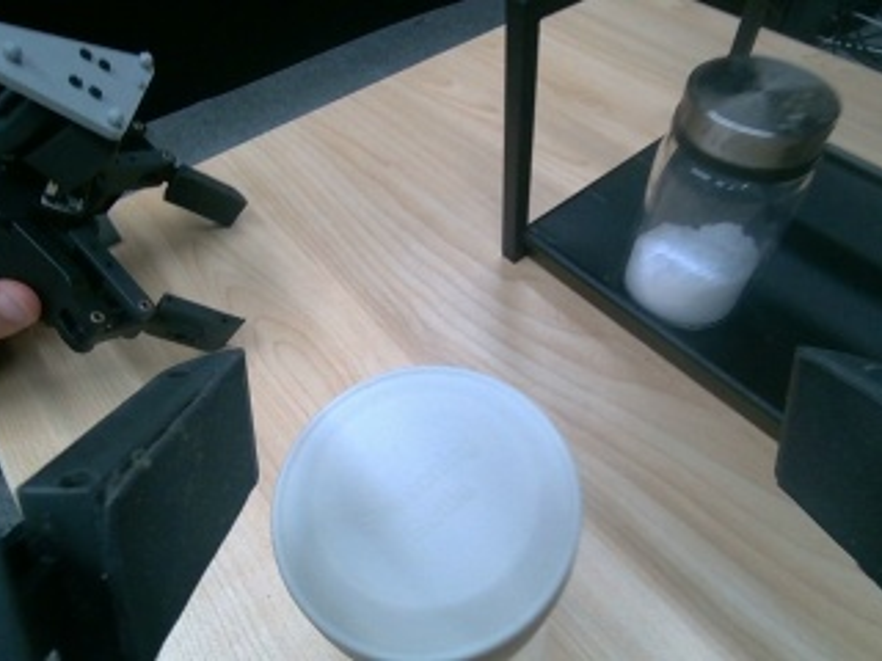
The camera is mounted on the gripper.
To grasp the jar at 715,194, the gripper must open about 5.6cm.
Of the jar at 715,194 and the white round-lidded container at 425,505, the shallower in depth is the white round-lidded container.
In real life, the jar at 715,194 is about 11.0cm long.
